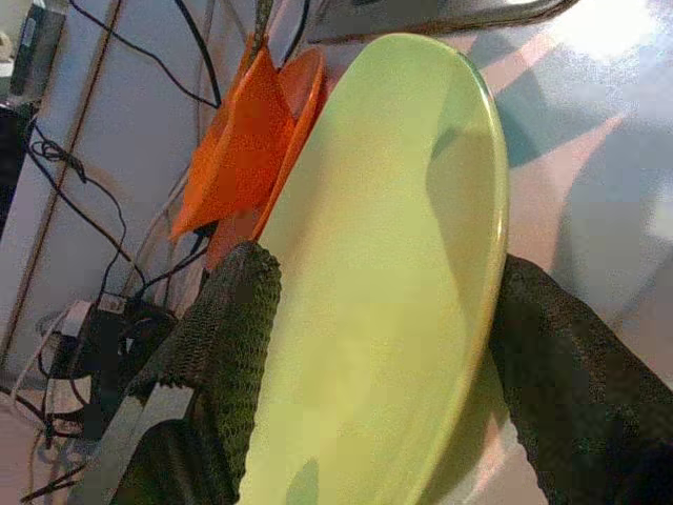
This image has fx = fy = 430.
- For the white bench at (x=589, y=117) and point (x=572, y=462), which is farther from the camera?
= white bench at (x=589, y=117)
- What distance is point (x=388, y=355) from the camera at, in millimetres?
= 146
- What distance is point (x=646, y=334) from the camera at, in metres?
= 0.087
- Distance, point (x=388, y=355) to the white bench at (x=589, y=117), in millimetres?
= 93
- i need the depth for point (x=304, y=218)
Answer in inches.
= 10.1
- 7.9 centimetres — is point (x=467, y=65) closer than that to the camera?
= No.
